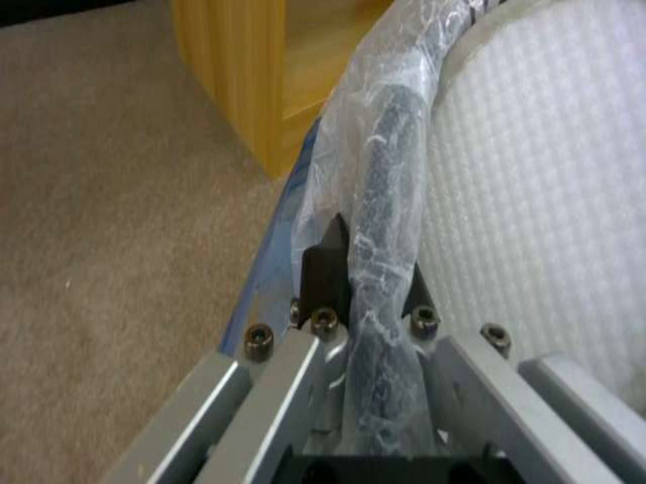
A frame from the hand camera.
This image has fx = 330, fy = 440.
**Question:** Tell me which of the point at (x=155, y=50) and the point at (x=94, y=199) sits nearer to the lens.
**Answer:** The point at (x=94, y=199).

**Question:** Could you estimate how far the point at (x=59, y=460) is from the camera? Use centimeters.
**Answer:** 32.9 cm.

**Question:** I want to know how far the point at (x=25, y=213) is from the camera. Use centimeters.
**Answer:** 47.3 cm.

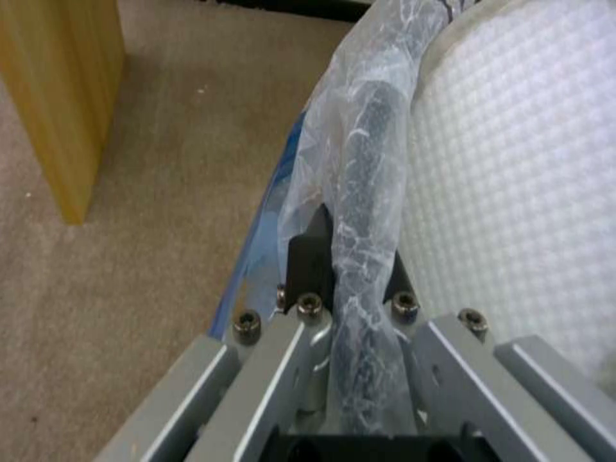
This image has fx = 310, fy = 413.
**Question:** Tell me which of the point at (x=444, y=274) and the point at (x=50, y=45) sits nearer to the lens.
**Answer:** The point at (x=444, y=274).

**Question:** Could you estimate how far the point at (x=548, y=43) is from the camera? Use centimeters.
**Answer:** 14.7 cm.

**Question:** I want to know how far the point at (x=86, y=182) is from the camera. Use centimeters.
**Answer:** 47.6 cm.

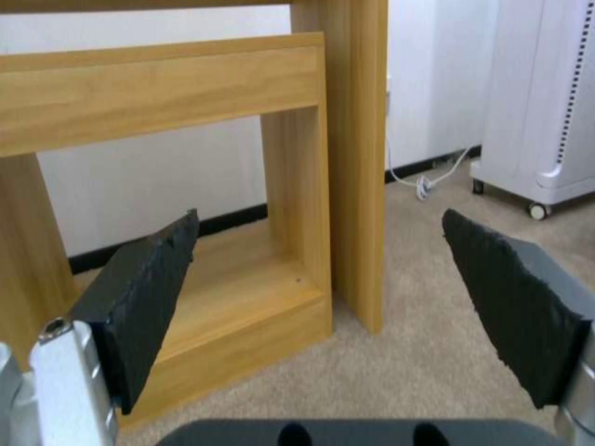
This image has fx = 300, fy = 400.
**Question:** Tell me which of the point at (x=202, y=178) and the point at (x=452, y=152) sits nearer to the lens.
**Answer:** The point at (x=202, y=178).

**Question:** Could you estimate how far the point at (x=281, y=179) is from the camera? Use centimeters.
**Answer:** 79.4 cm.

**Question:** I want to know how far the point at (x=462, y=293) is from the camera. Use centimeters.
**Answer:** 77.8 cm.

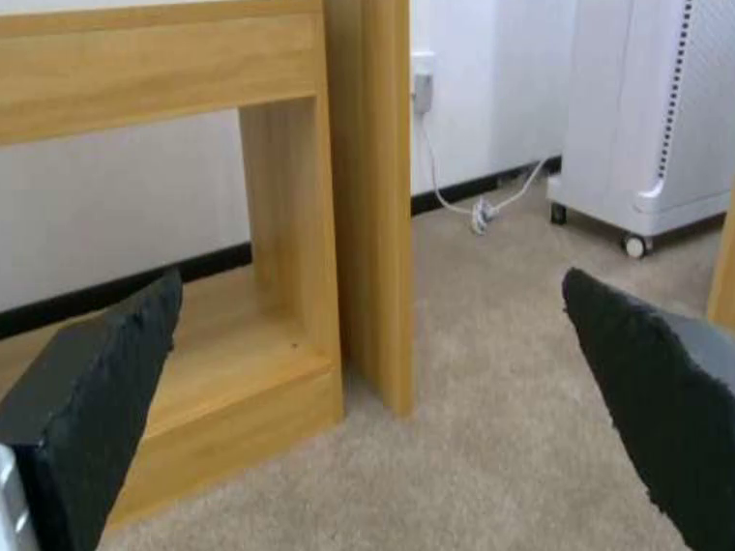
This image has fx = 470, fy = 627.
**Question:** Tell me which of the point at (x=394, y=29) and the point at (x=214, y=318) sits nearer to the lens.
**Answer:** The point at (x=394, y=29).

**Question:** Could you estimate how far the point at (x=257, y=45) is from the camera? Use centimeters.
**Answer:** 56.3 cm.

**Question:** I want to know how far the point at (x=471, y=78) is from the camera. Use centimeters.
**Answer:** 158.3 cm.

